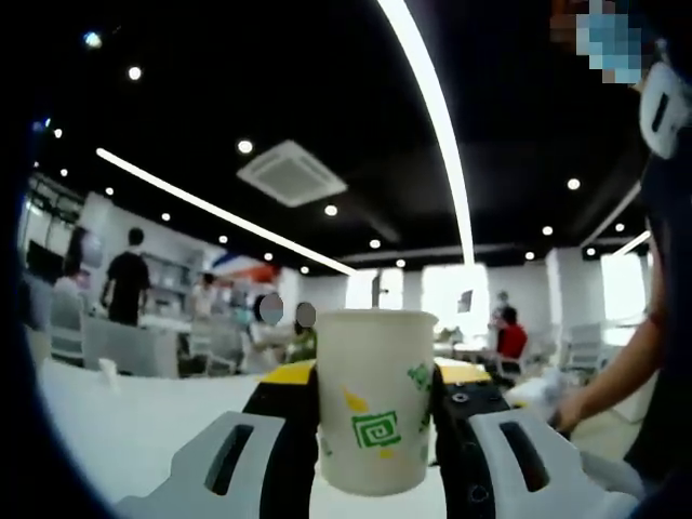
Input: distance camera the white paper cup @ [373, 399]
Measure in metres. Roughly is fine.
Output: The white paper cup @ [373, 399] sits about 0.08 metres away.
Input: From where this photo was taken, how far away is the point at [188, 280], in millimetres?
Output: I'd say 3824 millimetres.
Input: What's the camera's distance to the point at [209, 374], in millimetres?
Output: 1410 millimetres, roughly.
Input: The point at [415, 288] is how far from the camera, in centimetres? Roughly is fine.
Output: It's about 576 centimetres away.
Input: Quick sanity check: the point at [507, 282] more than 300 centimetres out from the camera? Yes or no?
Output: yes
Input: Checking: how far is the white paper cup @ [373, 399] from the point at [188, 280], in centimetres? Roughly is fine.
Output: About 541 centimetres, straight-line.
